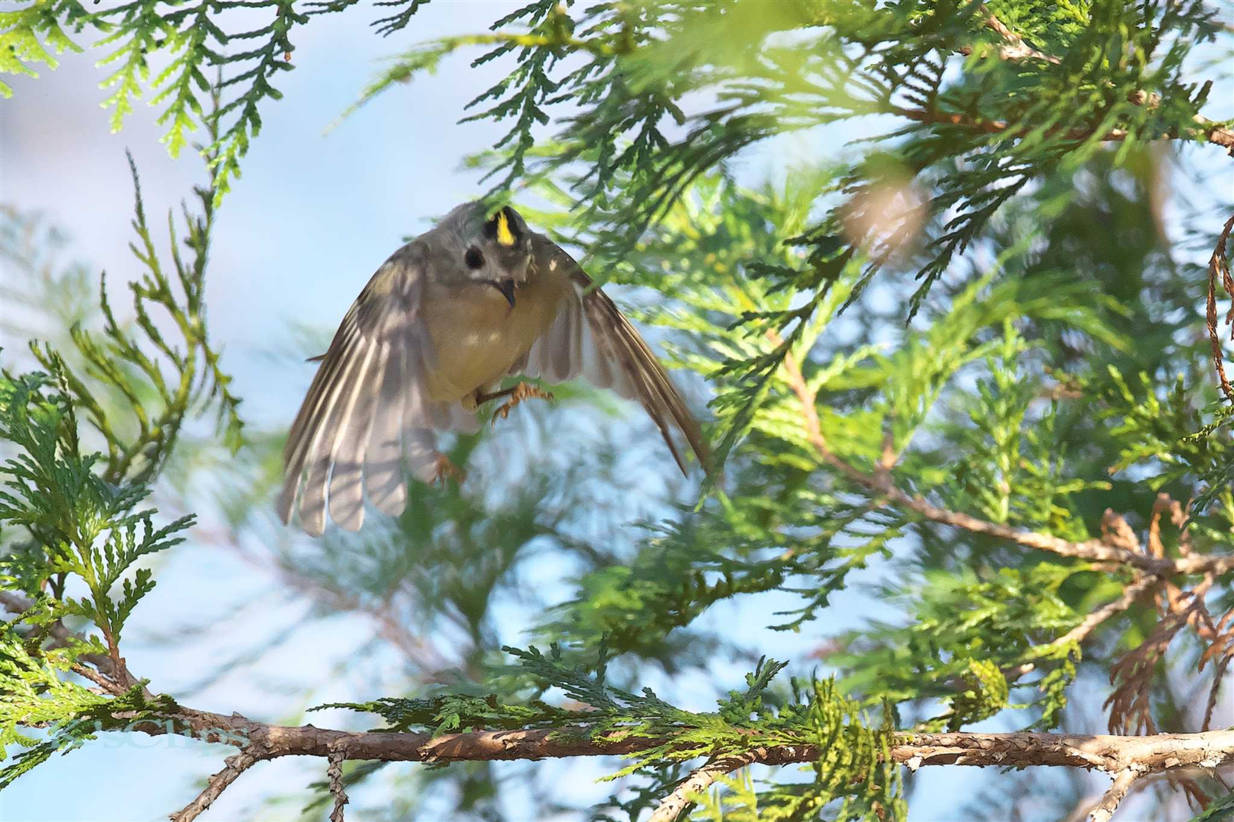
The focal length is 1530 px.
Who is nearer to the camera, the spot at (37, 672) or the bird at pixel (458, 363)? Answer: spot at (37, 672)
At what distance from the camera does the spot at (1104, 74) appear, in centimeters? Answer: 17.4
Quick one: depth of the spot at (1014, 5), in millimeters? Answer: 190
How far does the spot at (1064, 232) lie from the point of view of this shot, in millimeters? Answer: 295
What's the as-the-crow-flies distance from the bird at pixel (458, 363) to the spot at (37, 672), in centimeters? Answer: 10.1
